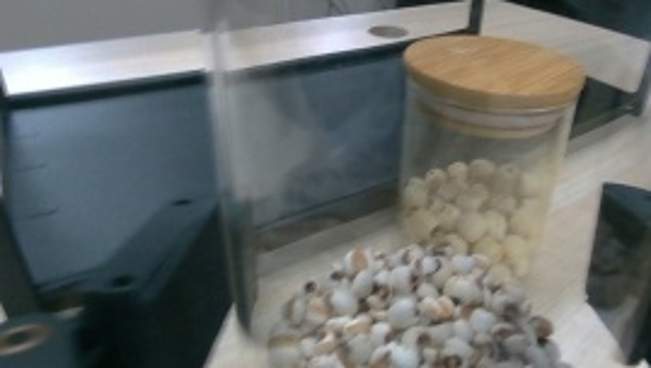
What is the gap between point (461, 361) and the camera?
6.7 cm

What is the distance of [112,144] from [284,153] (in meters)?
0.306

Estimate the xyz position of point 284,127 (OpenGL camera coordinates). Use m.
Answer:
(-0.005, 0.007, -0.062)

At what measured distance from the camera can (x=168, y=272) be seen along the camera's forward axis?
7.4cm

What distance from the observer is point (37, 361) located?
0.202ft

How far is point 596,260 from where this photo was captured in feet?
0.206

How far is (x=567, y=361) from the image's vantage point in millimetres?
69

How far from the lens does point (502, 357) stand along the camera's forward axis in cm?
6.7

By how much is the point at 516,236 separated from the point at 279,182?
2.9 cm

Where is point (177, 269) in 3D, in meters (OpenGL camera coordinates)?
(-0.020, -0.012, -0.075)

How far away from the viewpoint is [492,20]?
5.0cm

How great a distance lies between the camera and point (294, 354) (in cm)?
7.5

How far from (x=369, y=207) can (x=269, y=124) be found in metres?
0.015

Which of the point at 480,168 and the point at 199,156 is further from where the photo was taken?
the point at 199,156

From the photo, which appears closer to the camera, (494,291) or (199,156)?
(494,291)

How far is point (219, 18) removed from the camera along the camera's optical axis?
0.063m

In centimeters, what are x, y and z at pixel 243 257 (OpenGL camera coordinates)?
(-1.1, -1.0, -7.4)

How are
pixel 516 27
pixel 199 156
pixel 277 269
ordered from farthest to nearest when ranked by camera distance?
pixel 199 156 → pixel 277 269 → pixel 516 27

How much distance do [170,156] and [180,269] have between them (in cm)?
26.0

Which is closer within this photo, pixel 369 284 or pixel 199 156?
pixel 369 284

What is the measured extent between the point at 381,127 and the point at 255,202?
0.021 m

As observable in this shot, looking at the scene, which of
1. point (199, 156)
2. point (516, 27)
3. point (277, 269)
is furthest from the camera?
point (199, 156)

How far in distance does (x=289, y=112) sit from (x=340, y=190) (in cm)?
1.1
